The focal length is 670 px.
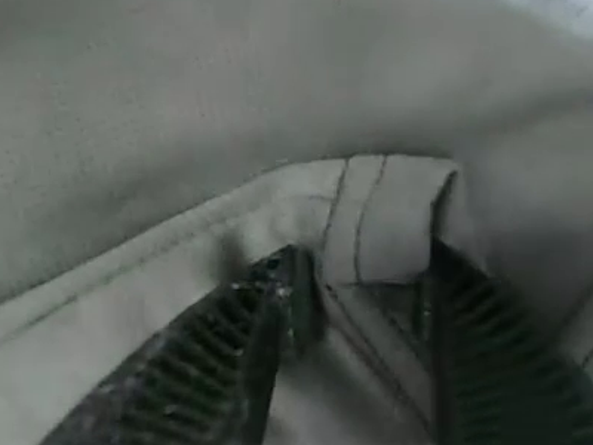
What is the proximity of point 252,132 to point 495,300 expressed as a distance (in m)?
0.057

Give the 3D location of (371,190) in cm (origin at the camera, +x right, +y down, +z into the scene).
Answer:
(1.5, -0.6, 13.4)

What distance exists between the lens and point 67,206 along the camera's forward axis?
14.5cm

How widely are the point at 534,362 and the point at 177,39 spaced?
0.282ft

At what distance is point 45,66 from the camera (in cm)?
13.5

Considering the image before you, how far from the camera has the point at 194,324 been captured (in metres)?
0.111

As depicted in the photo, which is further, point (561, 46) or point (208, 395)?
point (561, 46)

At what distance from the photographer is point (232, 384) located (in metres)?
0.100

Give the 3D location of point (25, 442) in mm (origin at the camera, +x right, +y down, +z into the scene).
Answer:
(-61, 50, 164)

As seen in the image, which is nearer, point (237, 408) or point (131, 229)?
point (237, 408)

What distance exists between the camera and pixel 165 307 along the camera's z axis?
0.148 meters

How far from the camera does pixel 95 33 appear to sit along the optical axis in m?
0.131

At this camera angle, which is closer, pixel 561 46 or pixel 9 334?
pixel 561 46

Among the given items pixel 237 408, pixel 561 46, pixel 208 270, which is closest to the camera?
pixel 237 408

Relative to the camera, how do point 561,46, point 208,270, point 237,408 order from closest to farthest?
point 237,408
point 561,46
point 208,270

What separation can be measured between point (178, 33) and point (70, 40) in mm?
21

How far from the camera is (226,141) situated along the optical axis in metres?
0.136

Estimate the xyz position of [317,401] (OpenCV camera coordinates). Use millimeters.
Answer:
(5, 38, 145)

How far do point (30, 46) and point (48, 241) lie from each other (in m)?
0.041

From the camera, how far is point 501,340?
4.10 inches

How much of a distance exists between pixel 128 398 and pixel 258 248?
51 mm

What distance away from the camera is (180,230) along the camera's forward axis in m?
0.145

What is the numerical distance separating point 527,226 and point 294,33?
0.061 meters
